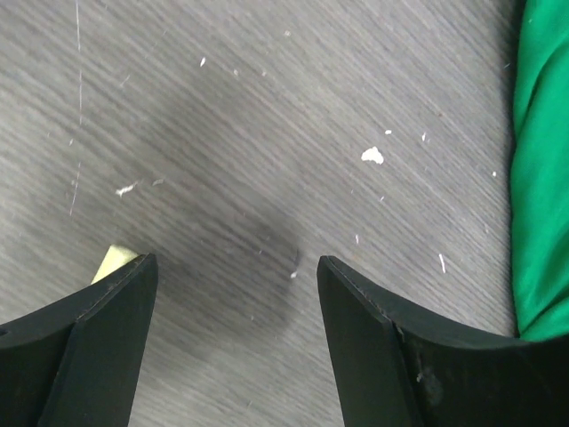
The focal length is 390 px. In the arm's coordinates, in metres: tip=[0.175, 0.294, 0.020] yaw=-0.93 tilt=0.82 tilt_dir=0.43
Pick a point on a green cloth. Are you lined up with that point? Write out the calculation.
Green cloth: pixel (567, 165)
Where the gripper would land if lowered vertically: (229, 259)
Gap right in the image ≈ 0.158 m
Gap up in the image ≈ 0.041 m
Image right, in the arm's axes = (cos(yaw), sin(yaw)) = (cos(-0.93), sin(-0.93)) = (0.598, -0.802)
Image up, in the arm's axes = (-sin(yaw), cos(yaw)) = (0.802, 0.598)
Move = gap right × image right + gap up × image up = 0.158 × (0.598, -0.802) + 0.041 × (0.802, 0.598) = (0.127, -0.102) m
Target = tip + move = (0.175, 0.294) + (0.127, -0.102) = (0.302, 0.192) m
Distance to move = √(0.127² + (-0.102)²) = 0.163 m
Lined up (within 0.02 m)? 0.163 ≥ 0.02, so no
